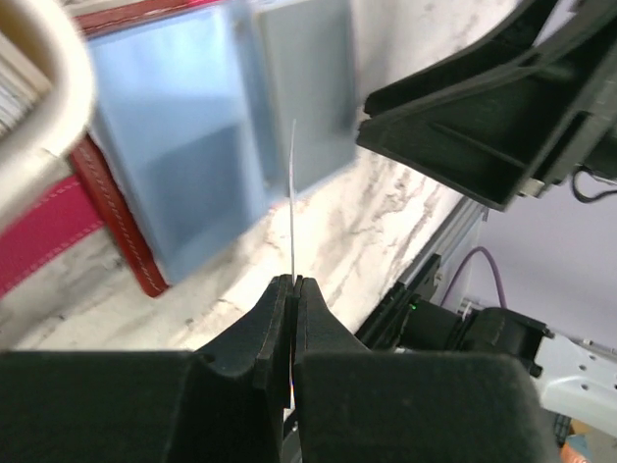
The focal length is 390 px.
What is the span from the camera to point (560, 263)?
0.635 meters

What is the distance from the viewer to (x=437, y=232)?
501 millimetres

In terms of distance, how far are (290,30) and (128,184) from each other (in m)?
0.094

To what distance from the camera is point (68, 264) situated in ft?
0.440

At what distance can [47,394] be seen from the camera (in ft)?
0.103

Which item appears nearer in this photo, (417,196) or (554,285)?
(417,196)

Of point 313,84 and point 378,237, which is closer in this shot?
point 313,84

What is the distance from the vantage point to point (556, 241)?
622 millimetres

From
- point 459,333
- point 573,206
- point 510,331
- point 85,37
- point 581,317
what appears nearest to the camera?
point 85,37

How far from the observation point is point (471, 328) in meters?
0.409

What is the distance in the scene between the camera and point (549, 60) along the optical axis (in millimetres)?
152

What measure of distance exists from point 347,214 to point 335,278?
0.053m

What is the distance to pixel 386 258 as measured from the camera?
0.378 meters

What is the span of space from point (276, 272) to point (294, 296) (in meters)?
0.108

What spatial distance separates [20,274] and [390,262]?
32.2 centimetres

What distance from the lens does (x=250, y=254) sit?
211 millimetres

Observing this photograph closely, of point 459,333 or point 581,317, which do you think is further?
point 581,317

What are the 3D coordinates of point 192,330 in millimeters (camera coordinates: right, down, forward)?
(-58, 50, 193)

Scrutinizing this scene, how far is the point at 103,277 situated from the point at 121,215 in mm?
26

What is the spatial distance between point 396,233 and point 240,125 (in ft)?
0.814

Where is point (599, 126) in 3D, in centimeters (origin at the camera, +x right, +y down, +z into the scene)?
(12.8, -4.6, 16.6)

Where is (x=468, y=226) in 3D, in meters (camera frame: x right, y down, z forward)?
(0.252, -0.008, 0.602)

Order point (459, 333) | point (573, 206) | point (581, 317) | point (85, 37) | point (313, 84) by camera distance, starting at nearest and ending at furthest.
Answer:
point (85, 37) → point (313, 84) → point (459, 333) → point (573, 206) → point (581, 317)
